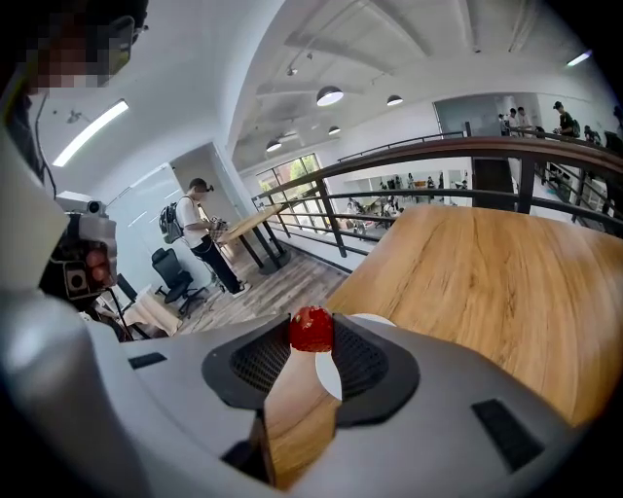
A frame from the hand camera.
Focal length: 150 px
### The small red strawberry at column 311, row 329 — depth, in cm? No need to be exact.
9 centimeters.

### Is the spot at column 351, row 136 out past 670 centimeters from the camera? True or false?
False.

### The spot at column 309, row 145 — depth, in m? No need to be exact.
3.85 meters.

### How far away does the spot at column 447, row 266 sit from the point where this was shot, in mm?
239 millimeters.

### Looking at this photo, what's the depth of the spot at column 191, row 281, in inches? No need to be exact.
71 inches.

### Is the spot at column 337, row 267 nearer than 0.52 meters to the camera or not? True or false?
False.

